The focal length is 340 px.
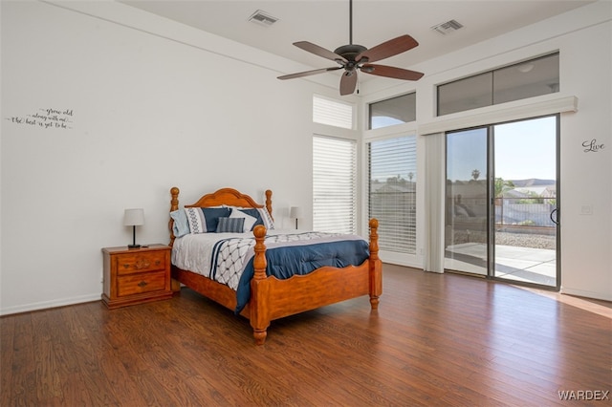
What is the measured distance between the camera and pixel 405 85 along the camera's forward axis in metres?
5.90

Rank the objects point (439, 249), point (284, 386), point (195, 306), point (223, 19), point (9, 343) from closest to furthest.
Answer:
point (284, 386)
point (9, 343)
point (195, 306)
point (223, 19)
point (439, 249)

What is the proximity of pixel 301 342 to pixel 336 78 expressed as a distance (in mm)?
4868

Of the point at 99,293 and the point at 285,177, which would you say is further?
the point at 285,177

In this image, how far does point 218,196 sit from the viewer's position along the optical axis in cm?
472

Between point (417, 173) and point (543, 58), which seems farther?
point (417, 173)

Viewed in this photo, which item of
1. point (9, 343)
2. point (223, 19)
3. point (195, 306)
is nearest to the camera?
point (9, 343)

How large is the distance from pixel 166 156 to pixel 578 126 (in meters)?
5.03

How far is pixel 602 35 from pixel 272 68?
4203mm

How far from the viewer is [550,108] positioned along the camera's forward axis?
4.16 m

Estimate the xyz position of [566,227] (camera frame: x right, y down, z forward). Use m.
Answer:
(3.16, 0.30, 4.15)

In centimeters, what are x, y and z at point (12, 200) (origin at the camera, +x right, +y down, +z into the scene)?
(-292, -3, 341)

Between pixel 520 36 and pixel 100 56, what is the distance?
5.28 m

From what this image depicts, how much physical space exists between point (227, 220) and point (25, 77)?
2.52 metres

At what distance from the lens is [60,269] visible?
368 centimetres

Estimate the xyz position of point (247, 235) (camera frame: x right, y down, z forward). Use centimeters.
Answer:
(-66, 36, 384)

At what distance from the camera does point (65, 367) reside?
2.28m

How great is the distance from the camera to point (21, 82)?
11.4 feet

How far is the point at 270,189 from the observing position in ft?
17.7

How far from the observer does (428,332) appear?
9.55 feet

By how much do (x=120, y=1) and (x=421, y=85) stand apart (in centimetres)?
443

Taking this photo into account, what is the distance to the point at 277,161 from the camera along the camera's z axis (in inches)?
217
